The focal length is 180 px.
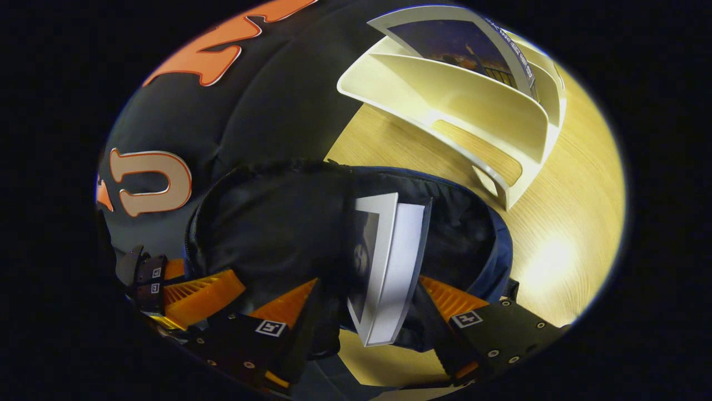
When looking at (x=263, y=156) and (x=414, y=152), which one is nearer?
(x=414, y=152)

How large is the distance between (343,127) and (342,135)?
0.090ft

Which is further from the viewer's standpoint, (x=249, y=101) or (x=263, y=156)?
(x=263, y=156)

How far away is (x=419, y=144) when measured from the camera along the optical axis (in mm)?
292

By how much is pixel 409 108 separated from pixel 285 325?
32.7 centimetres

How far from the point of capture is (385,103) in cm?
22.3

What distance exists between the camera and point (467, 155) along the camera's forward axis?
3.97 inches

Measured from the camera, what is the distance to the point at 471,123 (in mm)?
208

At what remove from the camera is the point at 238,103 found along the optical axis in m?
0.257

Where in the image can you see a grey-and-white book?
(384,267)

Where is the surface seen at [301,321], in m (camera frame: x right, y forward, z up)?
(-0.033, 0.080, -0.077)

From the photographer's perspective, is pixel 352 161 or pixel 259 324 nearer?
pixel 259 324

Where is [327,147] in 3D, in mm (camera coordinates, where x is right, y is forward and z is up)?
(-90, 508, 196)

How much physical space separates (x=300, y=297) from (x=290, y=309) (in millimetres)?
21

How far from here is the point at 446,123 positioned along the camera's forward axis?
24.4 centimetres

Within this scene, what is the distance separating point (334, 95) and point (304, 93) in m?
0.081

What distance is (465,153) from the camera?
102 mm

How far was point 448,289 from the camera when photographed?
103mm
